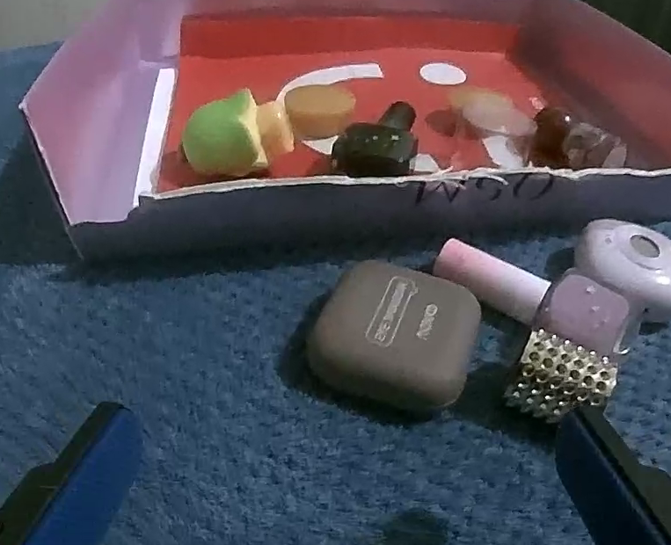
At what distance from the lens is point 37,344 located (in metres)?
0.166

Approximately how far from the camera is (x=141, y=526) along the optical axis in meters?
0.126

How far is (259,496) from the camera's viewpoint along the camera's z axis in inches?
5.37

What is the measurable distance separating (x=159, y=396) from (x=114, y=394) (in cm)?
1.5

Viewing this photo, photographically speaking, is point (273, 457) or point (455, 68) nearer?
point (273, 457)

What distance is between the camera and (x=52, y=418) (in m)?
0.146

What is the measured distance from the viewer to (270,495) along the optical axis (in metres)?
0.137

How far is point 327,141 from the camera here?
27.7cm

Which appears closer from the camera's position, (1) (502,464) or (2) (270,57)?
(1) (502,464)

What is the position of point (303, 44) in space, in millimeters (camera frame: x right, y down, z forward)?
(-23, -159, 356)

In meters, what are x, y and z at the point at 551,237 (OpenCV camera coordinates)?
(0.097, -0.015, 0.229)

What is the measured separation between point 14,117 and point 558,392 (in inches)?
13.02

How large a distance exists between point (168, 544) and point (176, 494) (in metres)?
0.015

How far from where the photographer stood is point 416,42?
1.211 ft

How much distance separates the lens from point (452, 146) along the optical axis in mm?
284

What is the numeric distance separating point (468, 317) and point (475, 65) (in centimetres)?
26.5

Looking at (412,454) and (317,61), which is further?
(317,61)
